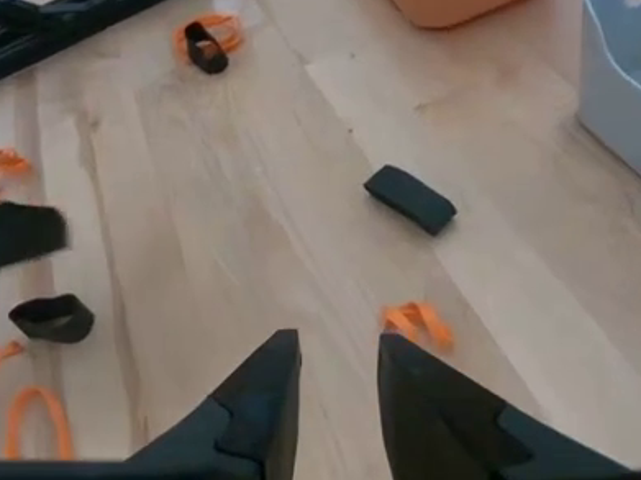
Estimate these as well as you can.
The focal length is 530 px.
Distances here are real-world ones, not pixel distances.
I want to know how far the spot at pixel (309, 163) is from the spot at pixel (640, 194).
7.9 inches

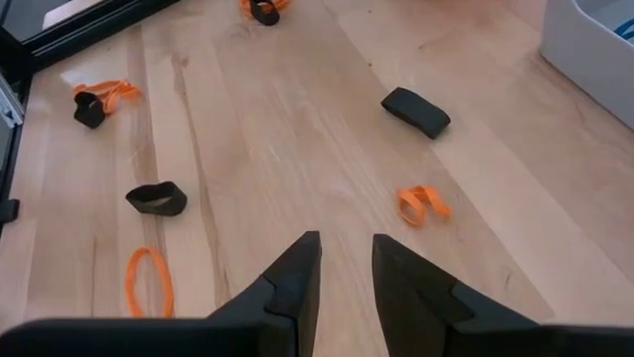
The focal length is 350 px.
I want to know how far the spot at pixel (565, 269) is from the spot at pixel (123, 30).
23.9 inches

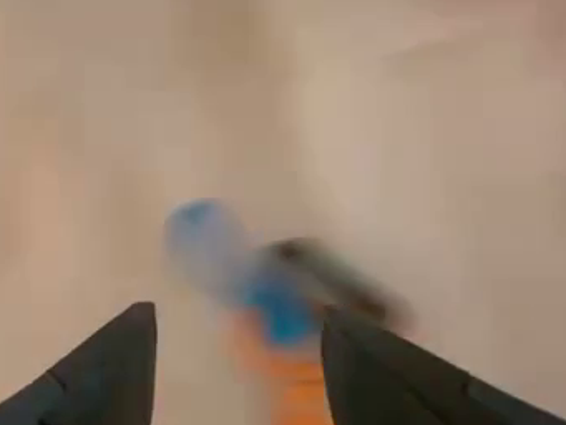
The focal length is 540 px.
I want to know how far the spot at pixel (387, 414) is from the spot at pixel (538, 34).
8.5 inches

